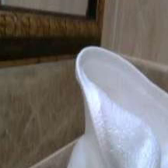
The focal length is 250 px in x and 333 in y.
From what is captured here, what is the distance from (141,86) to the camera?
0.769 feet

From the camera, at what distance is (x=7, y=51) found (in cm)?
28.4

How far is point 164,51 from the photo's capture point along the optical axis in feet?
1.661

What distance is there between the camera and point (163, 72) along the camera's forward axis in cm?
49.4

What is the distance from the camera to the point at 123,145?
17.9 centimetres

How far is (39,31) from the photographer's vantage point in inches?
12.65

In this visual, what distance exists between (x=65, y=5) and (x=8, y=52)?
30.5cm

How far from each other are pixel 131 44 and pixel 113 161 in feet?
1.255

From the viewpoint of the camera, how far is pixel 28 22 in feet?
1.001

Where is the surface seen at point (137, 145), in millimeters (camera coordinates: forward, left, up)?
(179, -39, -33)

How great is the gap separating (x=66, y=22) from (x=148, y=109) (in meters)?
0.181

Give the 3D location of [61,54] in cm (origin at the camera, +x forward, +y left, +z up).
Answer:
(36.8, 2.8, 2.9)

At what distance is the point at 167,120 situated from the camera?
22.8 centimetres
